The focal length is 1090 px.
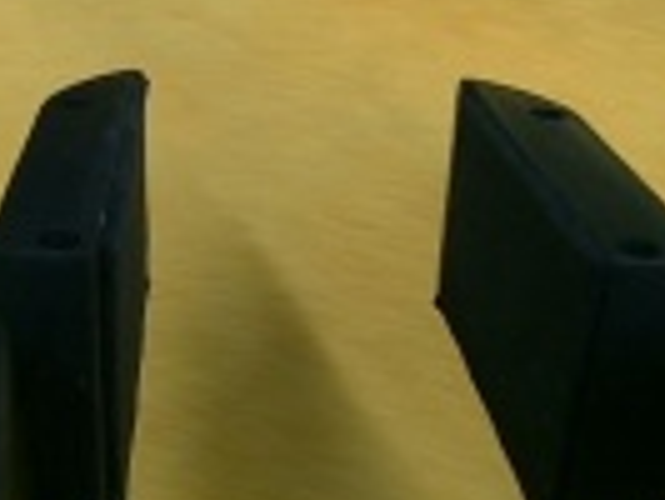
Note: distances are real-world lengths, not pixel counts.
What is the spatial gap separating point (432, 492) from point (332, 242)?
1.29 inches

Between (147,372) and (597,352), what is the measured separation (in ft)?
0.225

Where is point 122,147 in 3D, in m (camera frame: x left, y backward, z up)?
(0.017, -0.088, 0.008)

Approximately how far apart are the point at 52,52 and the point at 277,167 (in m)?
0.036

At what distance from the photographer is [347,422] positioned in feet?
0.434

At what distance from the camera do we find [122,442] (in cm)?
8.1

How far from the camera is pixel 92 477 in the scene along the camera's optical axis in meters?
0.077

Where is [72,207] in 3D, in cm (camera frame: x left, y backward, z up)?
(1.9, -7.7, 0.3)

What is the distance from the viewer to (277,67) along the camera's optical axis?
0.499 ft

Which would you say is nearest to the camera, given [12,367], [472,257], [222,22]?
[12,367]

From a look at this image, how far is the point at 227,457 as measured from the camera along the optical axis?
0.423 ft

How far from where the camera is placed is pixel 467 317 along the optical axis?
0.329 feet

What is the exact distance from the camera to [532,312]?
0.281 ft

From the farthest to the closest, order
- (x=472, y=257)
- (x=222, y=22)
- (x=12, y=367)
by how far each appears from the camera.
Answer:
(x=222, y=22) → (x=472, y=257) → (x=12, y=367)

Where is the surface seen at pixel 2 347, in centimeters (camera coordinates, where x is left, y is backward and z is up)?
(2.1, -6.7, -0.6)

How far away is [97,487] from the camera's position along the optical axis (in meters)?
0.077

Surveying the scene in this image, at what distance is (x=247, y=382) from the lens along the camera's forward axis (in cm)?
13.3

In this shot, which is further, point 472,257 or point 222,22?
point 222,22

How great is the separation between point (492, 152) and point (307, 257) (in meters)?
0.051

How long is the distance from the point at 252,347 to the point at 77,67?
0.047 metres

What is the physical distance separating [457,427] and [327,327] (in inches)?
0.76

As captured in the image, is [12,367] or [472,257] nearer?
[12,367]
